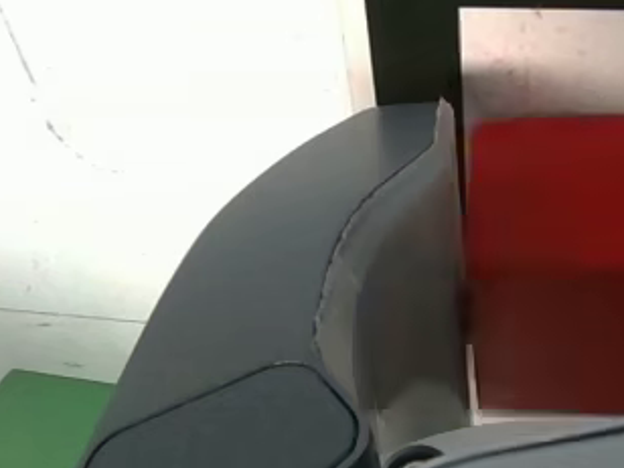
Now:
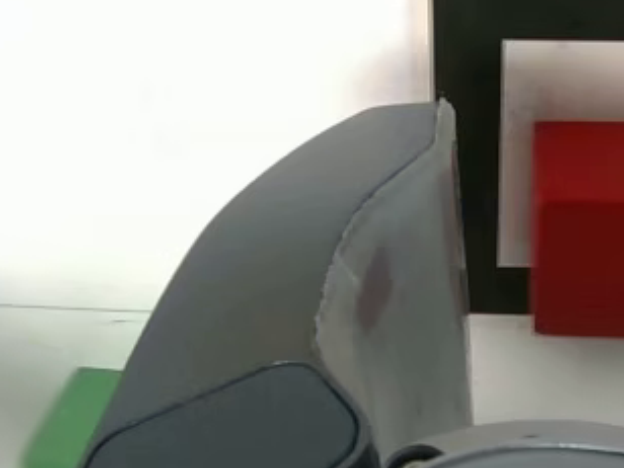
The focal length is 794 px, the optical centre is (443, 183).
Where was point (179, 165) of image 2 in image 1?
[80, 155]
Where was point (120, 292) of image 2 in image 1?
[39, 293]
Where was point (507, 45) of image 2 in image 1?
[465, 16]
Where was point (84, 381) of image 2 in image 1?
[14, 384]
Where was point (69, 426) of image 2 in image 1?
out of view
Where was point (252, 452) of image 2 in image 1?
on the gripper
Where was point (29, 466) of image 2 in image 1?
out of view
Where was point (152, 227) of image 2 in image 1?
[61, 226]
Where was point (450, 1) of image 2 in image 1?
out of view
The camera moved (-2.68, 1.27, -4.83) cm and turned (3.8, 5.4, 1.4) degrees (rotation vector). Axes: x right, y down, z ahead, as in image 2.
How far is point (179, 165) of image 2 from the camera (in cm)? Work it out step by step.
Same point in image 1: (80, 155)
Lens distortion: small
Without the rotation = (80, 155) rotated by (-3.8, -5.4, -1.4) degrees = (-15, 218)
Shift in x = -15 - 179 = -194 px
Pixels from centre = -15 - 443 = -458 px
Depth = (focal length × move right - pixels from centre × move ahead) / shift = (794 × (-2.68) - (-458) × (-4.83)) / (-194) = (-2127.92 - 2212.14) / (-194) = -4340.06 / (-194) = 22.4 cm
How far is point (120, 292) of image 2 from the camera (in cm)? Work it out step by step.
Same point in image 1: (39, 293)
Lens distortion: small
Without the rotation = (39, 293) rotated by (-3.8, -5.4, -1.4) degrees = (-62, 366)
Shift in x = -62 - 120 = -182 px
Pixels from centre = -62 - 443 = -505 px
Depth = (focal length × move right - pixels from centre × move ahead) / shift = (794 × (-2.68) - (-505) × (-4.83)) / (-182) = (-2127.92 - 2439.15) / (-182) = -4567.07 / (-182) = 25.1 cm
